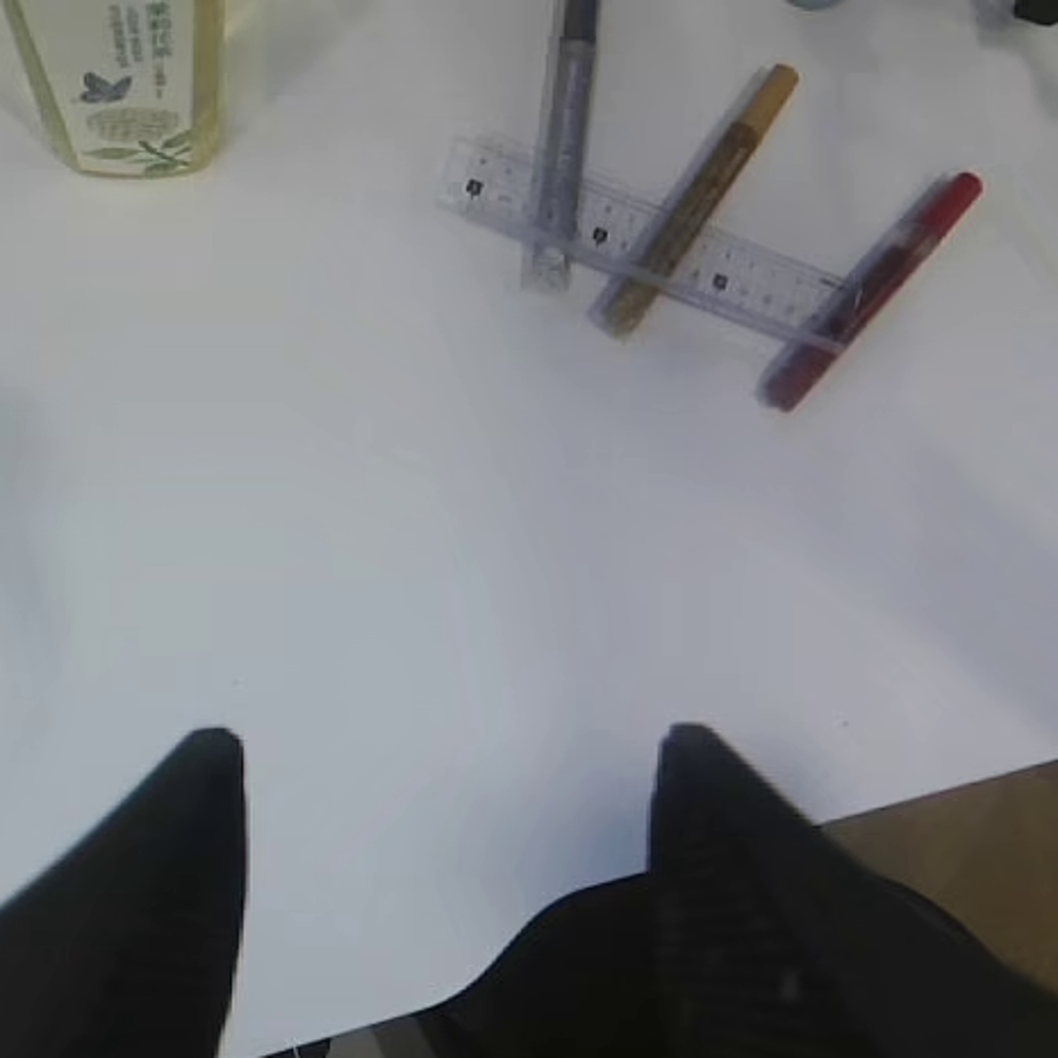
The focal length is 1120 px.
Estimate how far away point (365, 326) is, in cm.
41.2
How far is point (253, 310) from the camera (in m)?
0.405
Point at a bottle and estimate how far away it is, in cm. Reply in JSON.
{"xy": [124, 80], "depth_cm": 32.6}
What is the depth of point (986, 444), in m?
0.455
